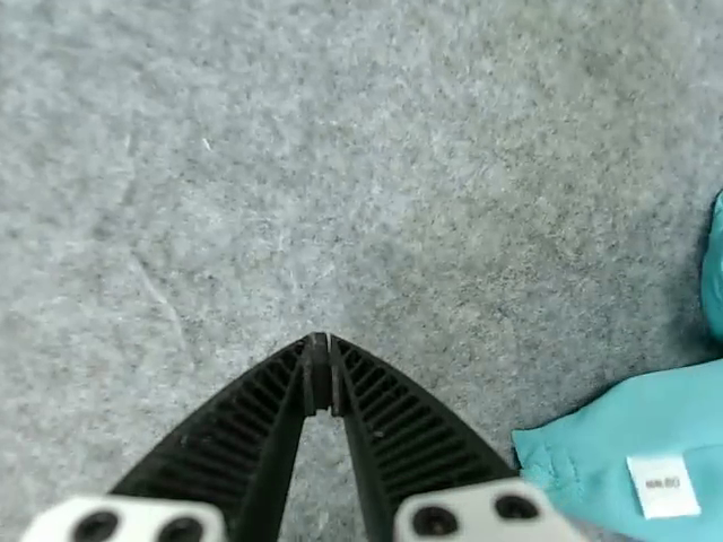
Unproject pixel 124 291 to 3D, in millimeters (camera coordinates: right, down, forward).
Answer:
(-59, 7, 137)

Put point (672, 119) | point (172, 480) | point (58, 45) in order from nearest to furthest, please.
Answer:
point (172, 480), point (58, 45), point (672, 119)

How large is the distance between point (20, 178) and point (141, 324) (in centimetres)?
4.7

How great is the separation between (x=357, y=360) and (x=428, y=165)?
5.8 centimetres

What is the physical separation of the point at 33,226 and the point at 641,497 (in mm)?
193

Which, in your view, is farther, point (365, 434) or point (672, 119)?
point (672, 119)

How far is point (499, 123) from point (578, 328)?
67 mm

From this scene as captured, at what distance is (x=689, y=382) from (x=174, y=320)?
0.527 ft

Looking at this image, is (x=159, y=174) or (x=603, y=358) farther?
(x=603, y=358)

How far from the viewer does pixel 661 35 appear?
0.471ft

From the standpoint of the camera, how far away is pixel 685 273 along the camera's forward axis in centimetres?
16.1

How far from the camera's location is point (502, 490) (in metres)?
0.077

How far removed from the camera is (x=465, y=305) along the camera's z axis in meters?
0.151

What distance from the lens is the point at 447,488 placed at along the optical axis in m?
0.082

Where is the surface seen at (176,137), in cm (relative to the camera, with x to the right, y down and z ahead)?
(-4.4, -3.3, 13.2)

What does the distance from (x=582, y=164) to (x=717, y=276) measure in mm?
60

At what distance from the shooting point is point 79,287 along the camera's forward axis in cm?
13.5

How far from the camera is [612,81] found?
0.144m

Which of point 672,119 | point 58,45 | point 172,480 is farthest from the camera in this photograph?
point 672,119

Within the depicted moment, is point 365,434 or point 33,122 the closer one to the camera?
point 365,434

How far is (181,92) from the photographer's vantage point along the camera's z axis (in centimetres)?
13.0

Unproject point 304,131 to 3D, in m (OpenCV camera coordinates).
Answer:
(-0.012, -0.035, 0.137)

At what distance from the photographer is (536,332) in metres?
0.157
